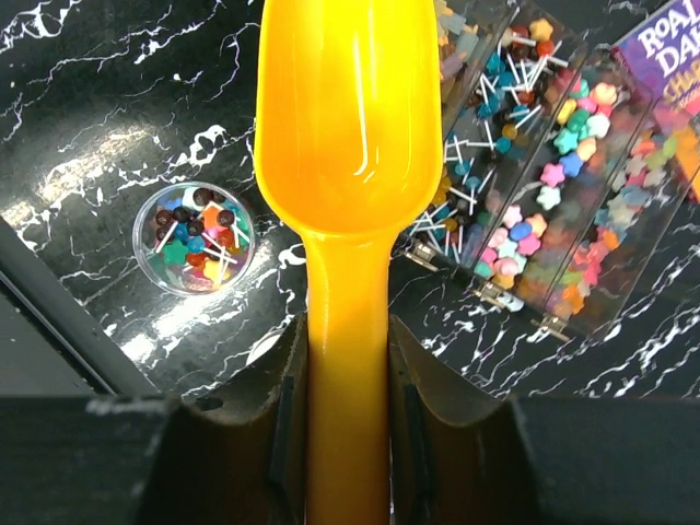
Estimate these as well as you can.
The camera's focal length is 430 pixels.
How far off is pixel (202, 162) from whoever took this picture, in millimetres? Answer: around 391 mm
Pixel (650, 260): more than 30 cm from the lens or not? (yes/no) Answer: yes
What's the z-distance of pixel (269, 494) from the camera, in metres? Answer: around 0.066 m
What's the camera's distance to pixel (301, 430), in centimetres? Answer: around 10.0 cm
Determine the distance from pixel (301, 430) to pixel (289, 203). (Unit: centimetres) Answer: around 6.4 cm
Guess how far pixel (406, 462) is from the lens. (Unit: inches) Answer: around 3.2 in
